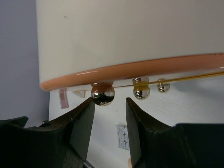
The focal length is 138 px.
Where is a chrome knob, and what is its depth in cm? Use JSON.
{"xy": [103, 95], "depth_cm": 12.0}
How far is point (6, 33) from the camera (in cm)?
54.4
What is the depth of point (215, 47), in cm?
6.5
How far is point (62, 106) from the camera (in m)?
0.60
